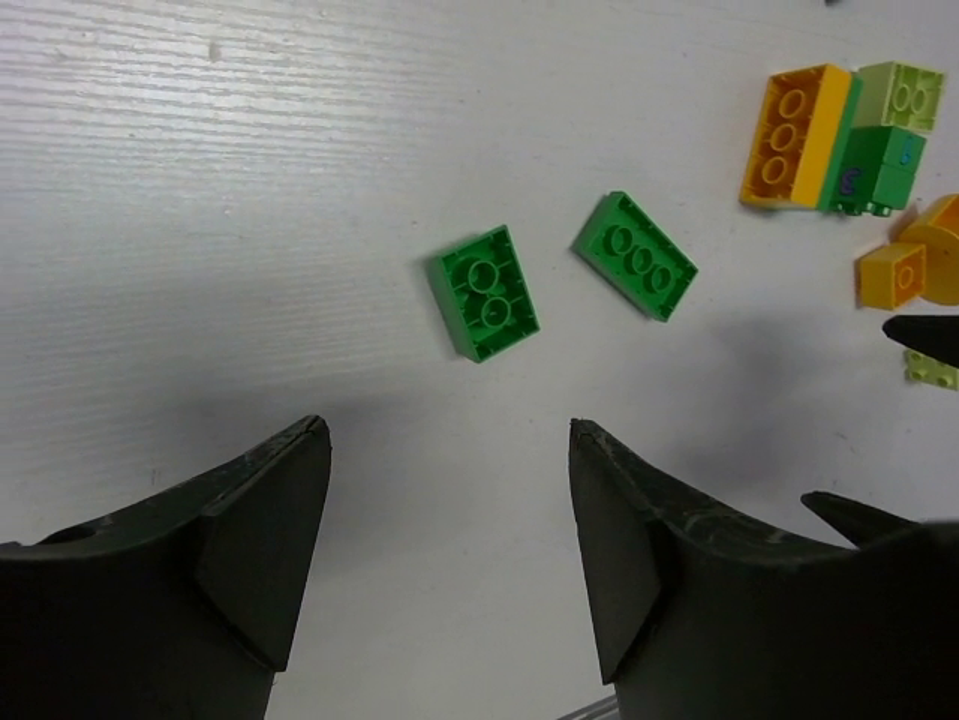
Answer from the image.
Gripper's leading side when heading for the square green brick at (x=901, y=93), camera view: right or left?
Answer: right
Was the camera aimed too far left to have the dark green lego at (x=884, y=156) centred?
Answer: yes
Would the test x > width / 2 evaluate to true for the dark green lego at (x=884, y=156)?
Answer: yes
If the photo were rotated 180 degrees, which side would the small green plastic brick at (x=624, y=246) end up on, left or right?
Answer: left
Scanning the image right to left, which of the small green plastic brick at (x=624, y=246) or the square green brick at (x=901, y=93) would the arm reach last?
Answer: the small green plastic brick
